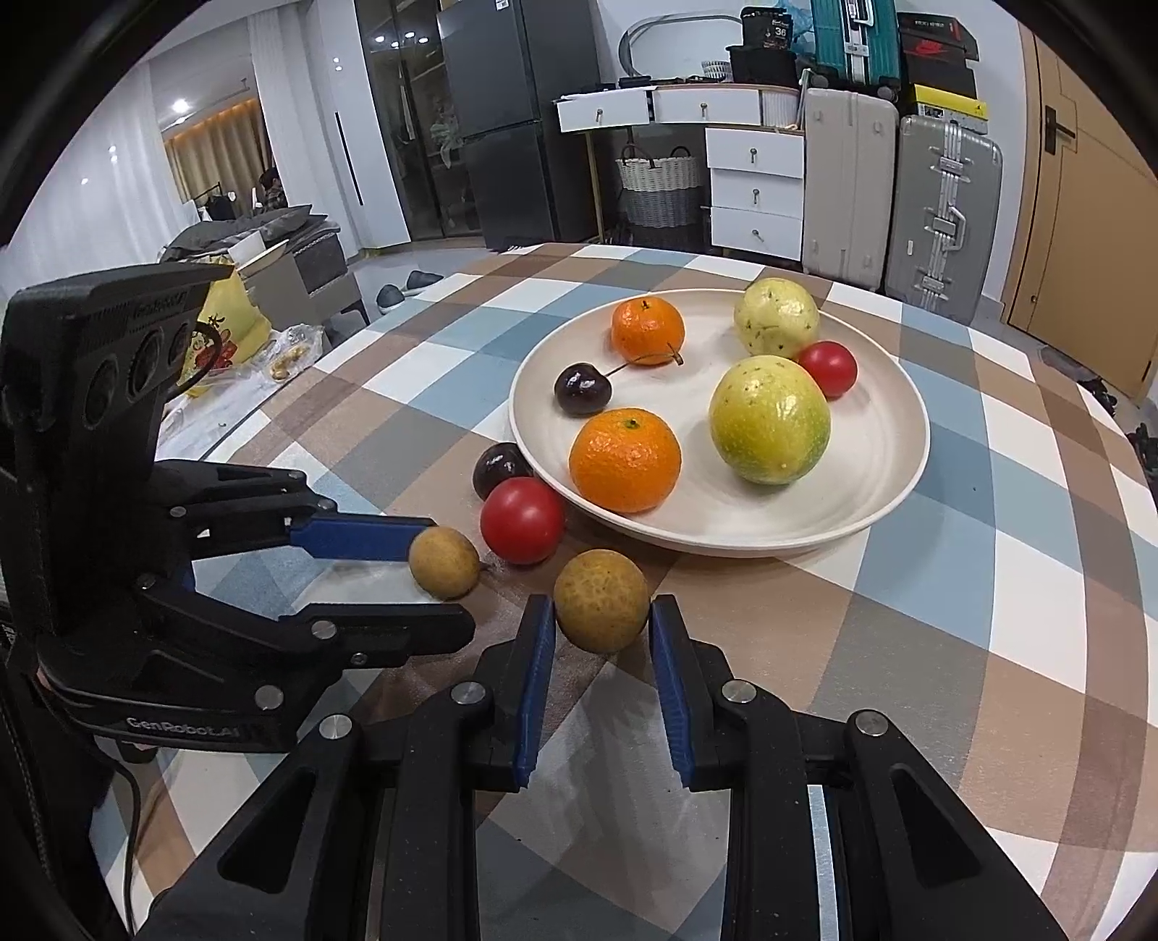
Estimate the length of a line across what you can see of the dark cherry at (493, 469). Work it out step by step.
Physical size ≈ 2.6 cm
Endpoints: (472, 480), (523, 455)
Size in pixels = √((523 − 472)² + (480 − 455)²) = 57 px
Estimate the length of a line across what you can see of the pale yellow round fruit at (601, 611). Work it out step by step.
Physical size ≈ 3.1 cm
Endpoints: (601, 549), (601, 653)
Size in pixels = 653 − 549 = 104 px
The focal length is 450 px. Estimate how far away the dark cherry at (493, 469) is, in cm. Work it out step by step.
Depth = focal length × physical size / size in pixels = 450 × 2.6 / 57 = 20.5 cm
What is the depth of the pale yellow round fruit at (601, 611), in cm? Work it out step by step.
Depth = focal length × physical size / size in pixels = 450 × 3.1 / 104 = 13.4 cm
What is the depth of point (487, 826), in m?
0.113
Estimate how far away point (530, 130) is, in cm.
149.5
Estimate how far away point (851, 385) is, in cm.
21.5
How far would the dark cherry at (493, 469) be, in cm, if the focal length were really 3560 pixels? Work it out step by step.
Depth = focal length × physical size / size in pixels = 3560 × 2.6 / 57 = 162.4 cm
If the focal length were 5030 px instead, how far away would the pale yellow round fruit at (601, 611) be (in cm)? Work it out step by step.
Depth = focal length × physical size / size in pixels = 5030 × 3.1 / 104 = 149.9 cm
